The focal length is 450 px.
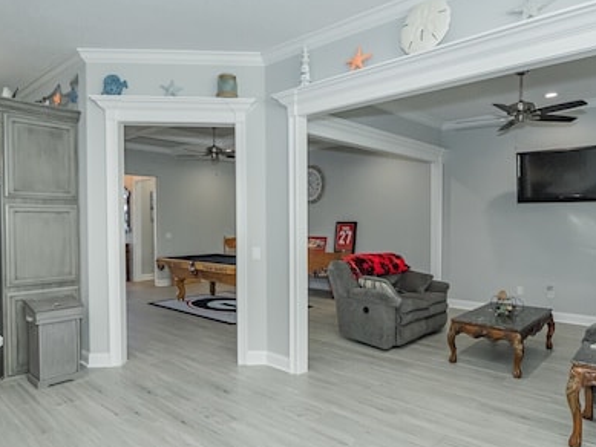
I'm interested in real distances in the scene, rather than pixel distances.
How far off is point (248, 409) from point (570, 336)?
398 cm

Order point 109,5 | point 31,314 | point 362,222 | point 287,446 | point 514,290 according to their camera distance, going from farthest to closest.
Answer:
point 362,222, point 514,290, point 31,314, point 109,5, point 287,446

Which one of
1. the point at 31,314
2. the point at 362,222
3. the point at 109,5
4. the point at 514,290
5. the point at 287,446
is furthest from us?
the point at 362,222

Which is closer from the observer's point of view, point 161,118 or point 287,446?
point 287,446

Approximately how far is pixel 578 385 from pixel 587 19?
203cm

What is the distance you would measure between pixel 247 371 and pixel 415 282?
2.67m

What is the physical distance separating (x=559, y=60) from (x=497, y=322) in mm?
2462

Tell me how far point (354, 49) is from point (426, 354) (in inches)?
119

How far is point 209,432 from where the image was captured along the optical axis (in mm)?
2902

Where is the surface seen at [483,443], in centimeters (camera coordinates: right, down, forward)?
(116, 137, 272)

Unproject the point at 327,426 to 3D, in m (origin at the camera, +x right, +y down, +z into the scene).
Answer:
(0.20, 1.37, 2.98)

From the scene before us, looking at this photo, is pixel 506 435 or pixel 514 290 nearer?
pixel 506 435

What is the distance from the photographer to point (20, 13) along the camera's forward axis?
3.35 m

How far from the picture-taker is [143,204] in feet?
33.1

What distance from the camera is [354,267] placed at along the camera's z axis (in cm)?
572

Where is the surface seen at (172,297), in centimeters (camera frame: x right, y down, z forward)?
(-221, 132, 793)

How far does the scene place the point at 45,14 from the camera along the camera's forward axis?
337cm

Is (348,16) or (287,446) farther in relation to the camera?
(348,16)

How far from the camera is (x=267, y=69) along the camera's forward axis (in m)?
4.20

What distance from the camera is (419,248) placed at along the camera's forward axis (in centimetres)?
730

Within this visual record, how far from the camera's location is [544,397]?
3.41 metres

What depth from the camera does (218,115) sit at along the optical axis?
4.16 meters

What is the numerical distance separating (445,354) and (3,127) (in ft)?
15.1
